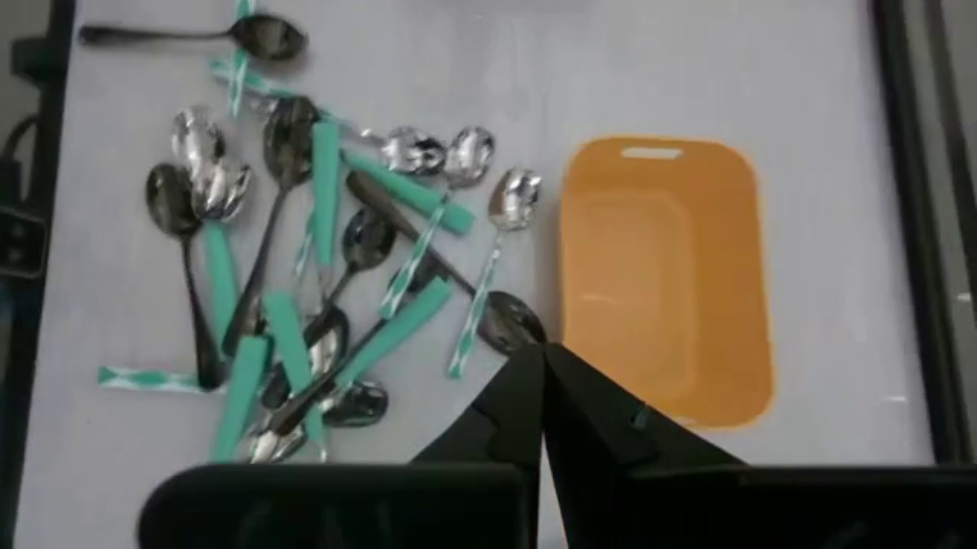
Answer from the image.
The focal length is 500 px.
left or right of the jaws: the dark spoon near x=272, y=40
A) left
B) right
A)
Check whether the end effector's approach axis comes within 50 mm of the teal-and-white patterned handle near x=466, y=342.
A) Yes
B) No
B)
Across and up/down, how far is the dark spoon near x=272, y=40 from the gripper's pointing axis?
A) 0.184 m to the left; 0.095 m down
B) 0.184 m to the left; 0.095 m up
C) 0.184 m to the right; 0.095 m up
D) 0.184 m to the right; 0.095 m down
B)
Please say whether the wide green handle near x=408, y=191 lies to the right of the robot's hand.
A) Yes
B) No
B)
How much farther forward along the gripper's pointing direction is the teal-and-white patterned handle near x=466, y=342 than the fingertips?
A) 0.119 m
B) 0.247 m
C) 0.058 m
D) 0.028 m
B)
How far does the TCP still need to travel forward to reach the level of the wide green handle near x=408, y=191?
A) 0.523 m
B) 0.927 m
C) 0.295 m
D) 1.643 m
C)
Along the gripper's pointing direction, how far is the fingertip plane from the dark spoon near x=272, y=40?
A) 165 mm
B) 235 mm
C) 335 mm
C)
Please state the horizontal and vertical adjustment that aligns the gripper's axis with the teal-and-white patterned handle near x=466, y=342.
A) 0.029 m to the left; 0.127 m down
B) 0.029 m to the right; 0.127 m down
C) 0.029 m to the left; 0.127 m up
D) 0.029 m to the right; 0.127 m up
A)
